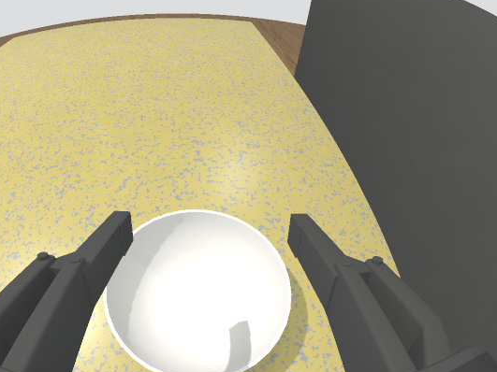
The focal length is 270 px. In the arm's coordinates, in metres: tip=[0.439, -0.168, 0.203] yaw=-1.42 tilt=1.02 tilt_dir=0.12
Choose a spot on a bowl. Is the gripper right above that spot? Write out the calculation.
Bowl: pixel (198, 296)
Going straight down, the gripper lands at: (202, 300)
Gap right in the image: about -0.004 m
Gap up in the image: about 0.004 m
Image right, in the arm's axes = (cos(yaw), sin(yaw)) = (cos(-1.42), sin(-1.42)) = (0.150, -0.989)
Image up, in the arm's axes = (-sin(yaw), cos(yaw)) = (0.989, 0.150)
Move = gap right * image right + gap up * image up = -0.004 * (0.150, -0.989) + 0.004 * (0.989, 0.150) = (0.003, 0.005) m
Target = tip + move = (0.439, -0.168) + (0.003, 0.005) = (0.442, -0.163) m
Distance to move = sqrt(0.003^2 + 0.005^2) = 0.006 m
Lined up (within 0.02 m)? 0.006 < 0.02, so yes
